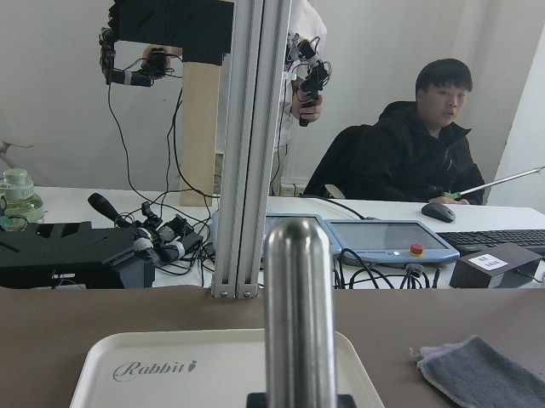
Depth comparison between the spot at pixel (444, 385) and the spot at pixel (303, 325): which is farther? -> The spot at pixel (444, 385) is the farther one.
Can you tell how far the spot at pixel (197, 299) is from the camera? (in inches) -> About 22.0 inches.
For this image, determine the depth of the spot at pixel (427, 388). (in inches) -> About 17.9 inches from the camera.
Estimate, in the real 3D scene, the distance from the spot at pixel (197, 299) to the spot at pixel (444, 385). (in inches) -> About 13.0 inches apart.
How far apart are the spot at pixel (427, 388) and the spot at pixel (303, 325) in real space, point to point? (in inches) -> Around 17.2 inches.
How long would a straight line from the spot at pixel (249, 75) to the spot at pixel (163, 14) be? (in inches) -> About 24.6 inches.
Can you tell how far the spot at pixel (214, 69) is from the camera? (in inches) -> I'd say 40.5 inches.
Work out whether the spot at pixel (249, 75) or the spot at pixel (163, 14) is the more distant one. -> The spot at pixel (163, 14) is farther.
